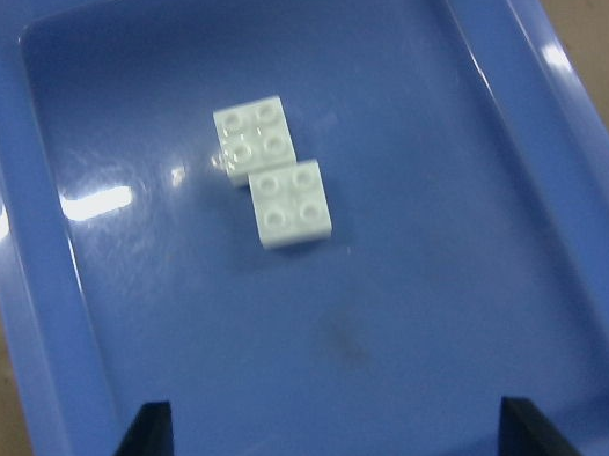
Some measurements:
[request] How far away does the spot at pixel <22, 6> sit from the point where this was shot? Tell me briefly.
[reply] Looks like 26.9 centimeters.
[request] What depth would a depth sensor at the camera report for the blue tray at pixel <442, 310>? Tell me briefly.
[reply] Approximately 24.4 centimeters.
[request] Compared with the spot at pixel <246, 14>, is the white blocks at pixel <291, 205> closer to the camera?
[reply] Yes.
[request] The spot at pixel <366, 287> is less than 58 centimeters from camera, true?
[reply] Yes.
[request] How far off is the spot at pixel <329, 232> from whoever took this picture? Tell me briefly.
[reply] Depth: 23.7 centimeters.
